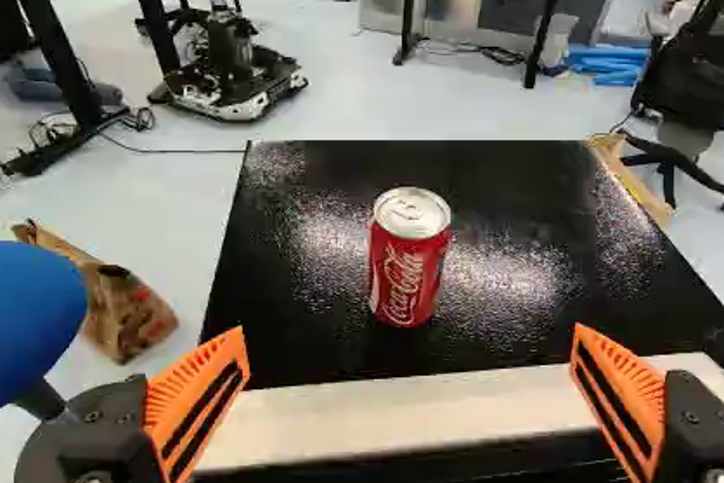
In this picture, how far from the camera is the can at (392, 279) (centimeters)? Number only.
30.0
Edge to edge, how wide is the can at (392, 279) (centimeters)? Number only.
5.6
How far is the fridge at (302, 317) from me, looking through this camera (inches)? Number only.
13.5
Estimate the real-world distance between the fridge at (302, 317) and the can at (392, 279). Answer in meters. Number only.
0.093
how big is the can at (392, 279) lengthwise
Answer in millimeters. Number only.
111
